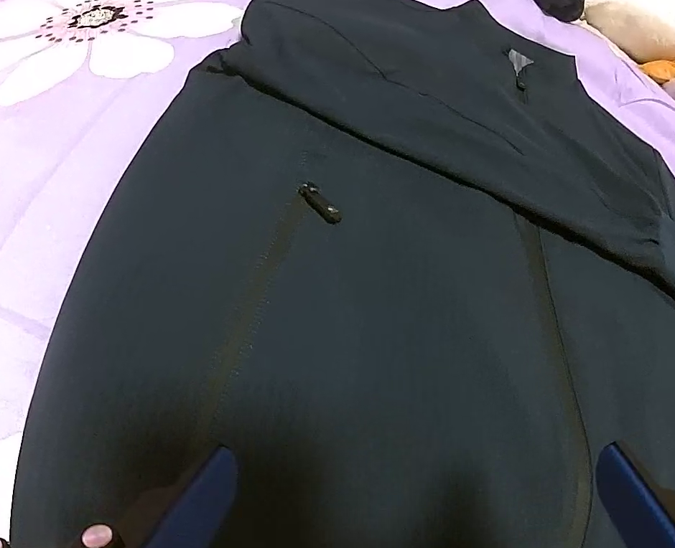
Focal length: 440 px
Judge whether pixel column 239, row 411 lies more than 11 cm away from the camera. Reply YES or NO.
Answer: YES
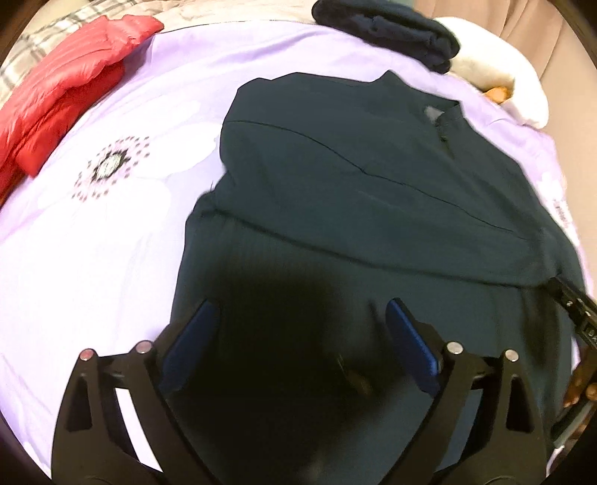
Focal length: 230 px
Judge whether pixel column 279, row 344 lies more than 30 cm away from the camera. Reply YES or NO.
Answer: NO
